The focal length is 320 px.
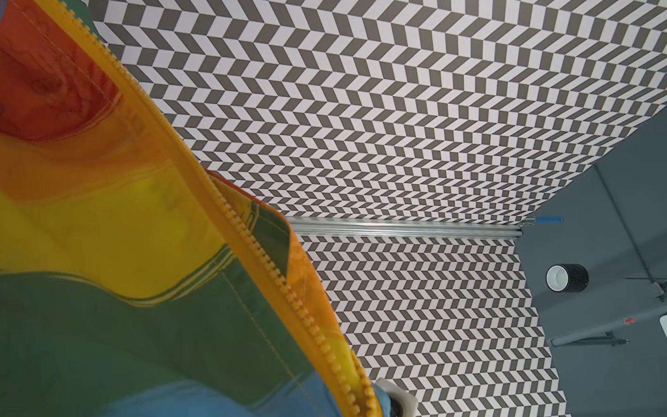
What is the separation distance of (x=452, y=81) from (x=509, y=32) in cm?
8.9

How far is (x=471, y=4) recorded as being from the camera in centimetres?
46.9

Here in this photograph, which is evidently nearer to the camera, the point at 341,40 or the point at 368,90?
the point at 341,40

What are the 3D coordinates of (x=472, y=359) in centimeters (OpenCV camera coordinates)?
(32.3, 33.0, 70.8)

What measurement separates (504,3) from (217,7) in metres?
0.373

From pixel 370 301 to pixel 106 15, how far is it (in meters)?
0.648

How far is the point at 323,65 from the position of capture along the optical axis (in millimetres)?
513

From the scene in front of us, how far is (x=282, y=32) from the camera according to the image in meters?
0.471

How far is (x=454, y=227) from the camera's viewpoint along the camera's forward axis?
88.5cm

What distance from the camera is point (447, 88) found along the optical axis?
0.564 meters

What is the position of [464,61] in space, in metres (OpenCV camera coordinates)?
(0.201, -0.205, 0.529)

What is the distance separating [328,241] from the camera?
802 mm

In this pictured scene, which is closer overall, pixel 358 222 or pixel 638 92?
pixel 638 92

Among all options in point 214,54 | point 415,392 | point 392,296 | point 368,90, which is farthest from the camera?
point 392,296

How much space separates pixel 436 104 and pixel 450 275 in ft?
1.374

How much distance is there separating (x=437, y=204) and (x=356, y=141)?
0.303 meters

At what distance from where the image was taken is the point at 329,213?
2.696 feet

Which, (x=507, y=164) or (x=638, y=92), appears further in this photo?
(x=507, y=164)

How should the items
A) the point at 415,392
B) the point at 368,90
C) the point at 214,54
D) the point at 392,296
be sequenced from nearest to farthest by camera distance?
the point at 214,54
the point at 368,90
the point at 415,392
the point at 392,296

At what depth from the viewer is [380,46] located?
19.67 inches

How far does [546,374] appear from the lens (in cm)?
71.8

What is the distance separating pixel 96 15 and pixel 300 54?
0.259 m

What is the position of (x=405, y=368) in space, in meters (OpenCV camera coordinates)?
(0.160, 0.334, 0.671)
